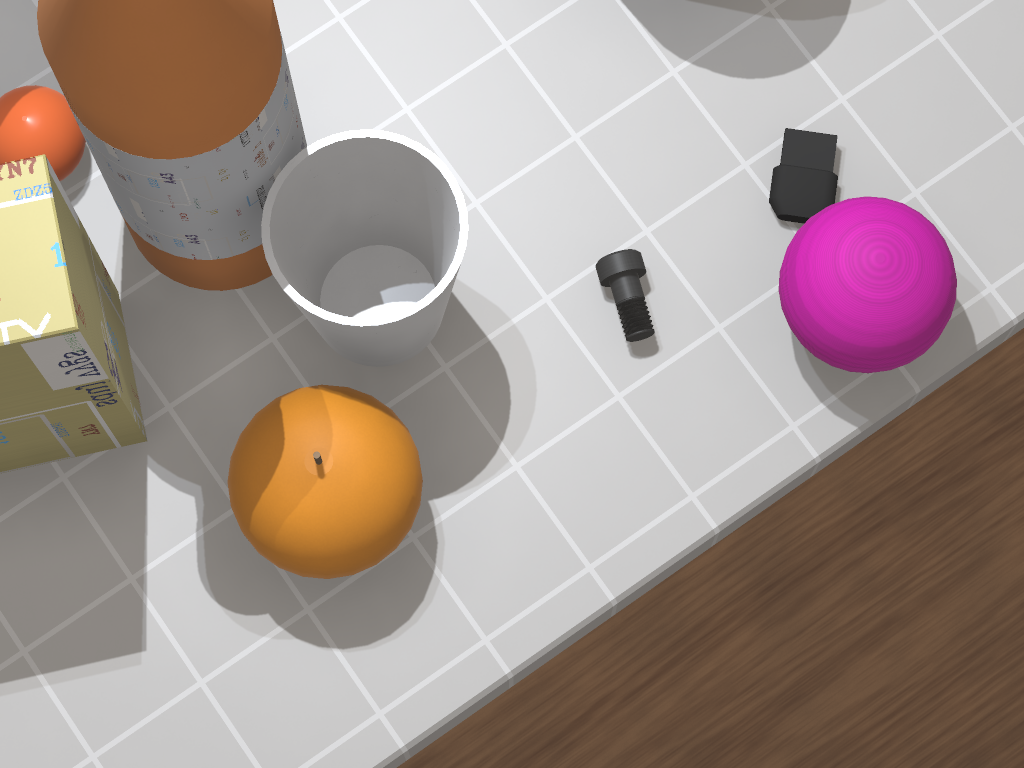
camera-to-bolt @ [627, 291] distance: 95.0 centimeters
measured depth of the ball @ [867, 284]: 89.8 centimeters
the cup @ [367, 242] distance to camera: 96.3 centimeters
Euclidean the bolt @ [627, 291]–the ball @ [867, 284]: 10.0 centimeters
